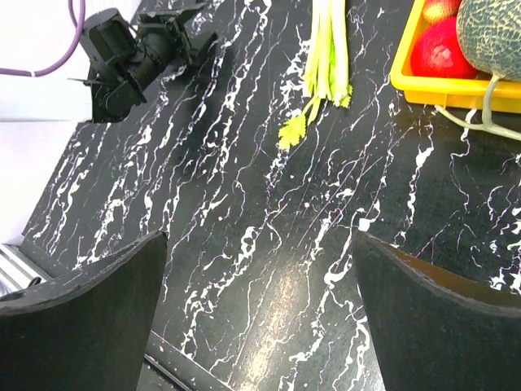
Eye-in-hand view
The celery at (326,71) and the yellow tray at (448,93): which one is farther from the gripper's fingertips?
celery
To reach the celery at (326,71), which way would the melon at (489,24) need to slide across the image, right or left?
left
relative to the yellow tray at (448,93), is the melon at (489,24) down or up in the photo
up
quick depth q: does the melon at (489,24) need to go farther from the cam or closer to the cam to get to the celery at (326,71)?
farther
